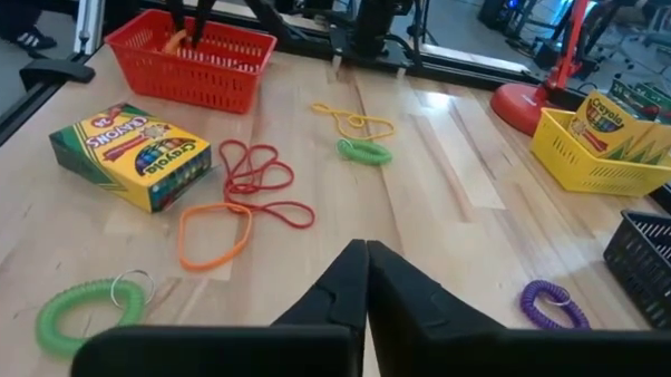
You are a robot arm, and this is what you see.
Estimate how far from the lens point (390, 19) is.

0.551 m.

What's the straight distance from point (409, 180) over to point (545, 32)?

4.009 m.

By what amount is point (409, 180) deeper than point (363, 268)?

0.300 m.

